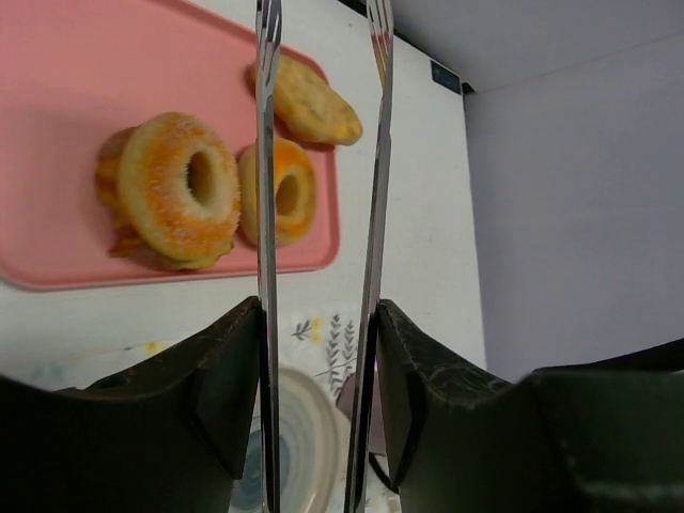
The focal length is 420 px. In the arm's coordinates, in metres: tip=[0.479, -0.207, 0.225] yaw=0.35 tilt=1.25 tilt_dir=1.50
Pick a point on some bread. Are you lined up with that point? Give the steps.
Bread: at (312, 102)
Spot straight below the gripper: (92, 316)
Offset right in the image ≈ 0.153 m
Offset up in the image ≈ 0.202 m
Image right, in the arm's axes = (cos(yaw), sin(yaw)) = (cos(0.35), sin(0.35)) = (0.939, 0.343)
Image up, in the arm's axes = (-sin(yaw), cos(yaw)) = (-0.343, 0.939)
Move = offset right × image right + offset up × image up = 0.153 × (0.939, 0.343) + 0.202 × (-0.343, 0.939) = (0.074, 0.242) m
Goal = tip + move = (0.479, -0.207) + (0.074, 0.242) = (0.553, 0.035) m
Length of the move = √(0.074² + 0.242²) = 0.253 m
Lined up (within 0.02 m)? 0.253 ≥ 0.02, so no
